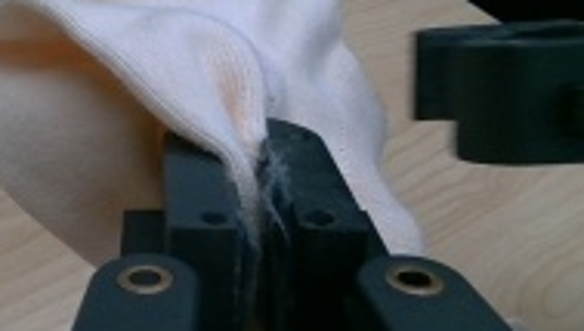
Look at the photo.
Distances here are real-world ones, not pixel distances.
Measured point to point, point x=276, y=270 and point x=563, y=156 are 85 mm apart.
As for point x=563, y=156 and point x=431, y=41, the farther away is point x=431, y=41.
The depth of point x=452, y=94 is 154 mm.
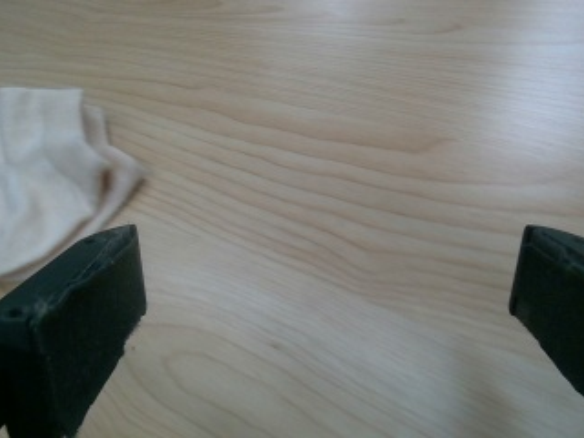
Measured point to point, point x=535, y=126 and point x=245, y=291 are 140 mm apart.
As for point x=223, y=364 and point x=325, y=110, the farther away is point x=325, y=110.
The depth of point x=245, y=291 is 139 mm.
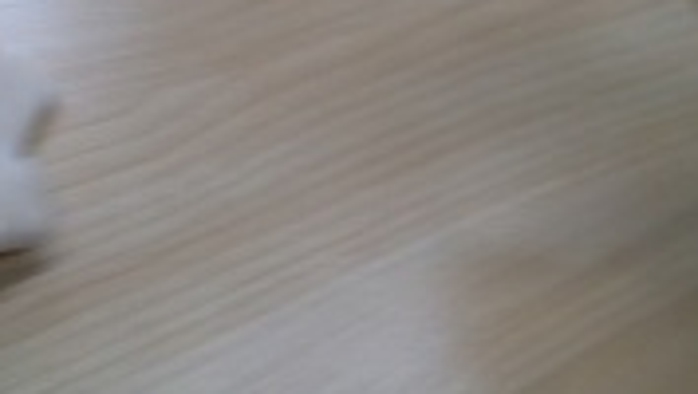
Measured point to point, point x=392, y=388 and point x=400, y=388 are 2 mm apart.
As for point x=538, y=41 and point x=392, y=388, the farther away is point x=538, y=41.
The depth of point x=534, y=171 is 252 mm.
